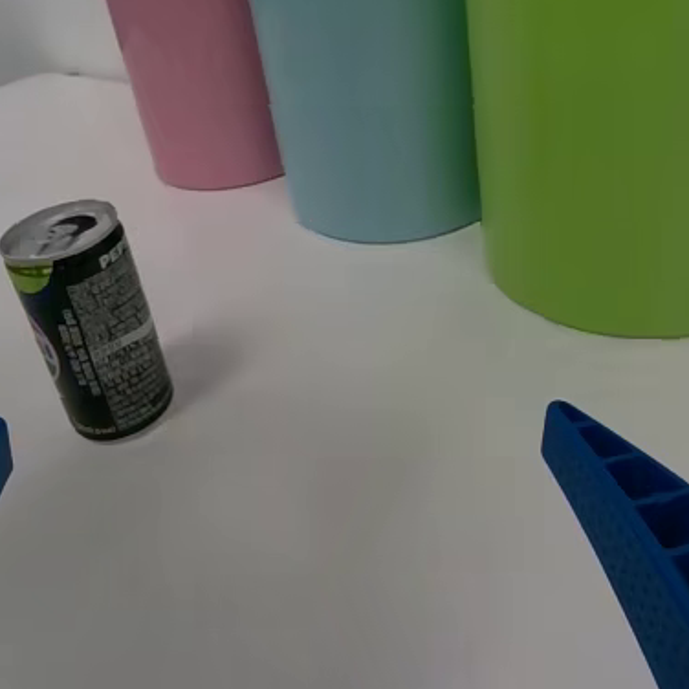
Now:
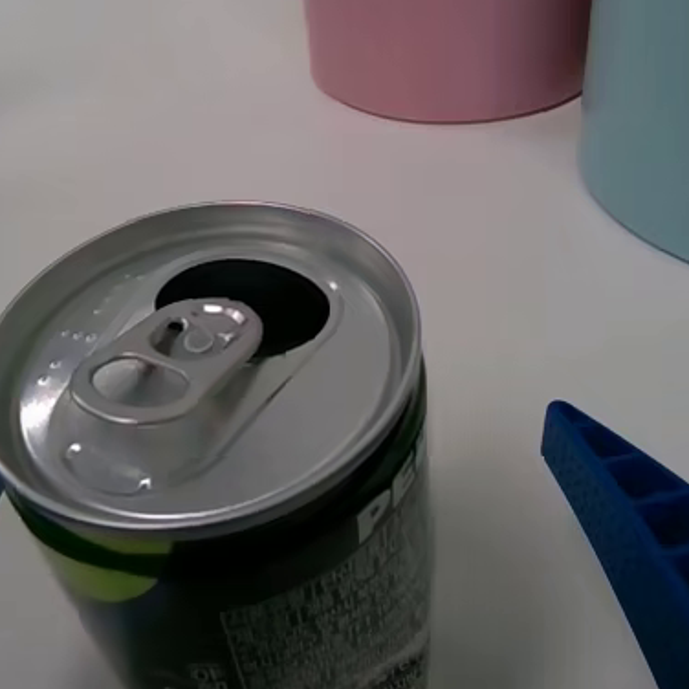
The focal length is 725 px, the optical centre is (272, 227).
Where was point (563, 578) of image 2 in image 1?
[236, 354]
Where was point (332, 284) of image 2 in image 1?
[98, 215]
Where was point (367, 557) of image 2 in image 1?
[107, 276]
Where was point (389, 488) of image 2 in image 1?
[108, 254]
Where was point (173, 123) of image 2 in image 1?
hidden
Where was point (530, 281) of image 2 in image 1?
[251, 256]
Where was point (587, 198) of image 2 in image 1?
[290, 216]
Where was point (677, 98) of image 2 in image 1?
[299, 158]
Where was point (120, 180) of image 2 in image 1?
hidden
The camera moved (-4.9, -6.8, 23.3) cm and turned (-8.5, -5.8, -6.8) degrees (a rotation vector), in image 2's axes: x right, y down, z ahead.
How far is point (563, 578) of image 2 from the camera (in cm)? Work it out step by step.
Match in image 1: (236, 354)
Lens distortion: small
Without the rotation = (236, 354) rotated by (8.5, 5.8, 6.8) degrees = (301, 245)
Disparity in y = 245 − 578 = -333 px
Pixels from centre = 245 − 227 = 18 px
Depth = (focal length × move down − pixels from centre × move ahead) / disparity = (725 × (-6.8) − 18 × 23.3) / (-333) = (-4930 − 419.4) / (-333) = -5349.4 / (-333) = 16.1 cm
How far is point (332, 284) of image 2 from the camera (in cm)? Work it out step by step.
Match in image 1: (98, 215)
Lens distortion: small
Without the rotation = (98, 215) rotated by (8.5, 5.8, 6.8) degrees = (181, 91)
Disparity in y = 91 − 284 = -193 px
Pixels from centre = 91 − 227 = -136 px
Depth = (focal length × move down − pixels from centre × move ahead) / disparity = (725 × (-6.8) − (-136) × 23.3) / (-193) = (-4930 − (-3168.8)) / (-193) = -1761.2 / (-193) = 9.1 cm
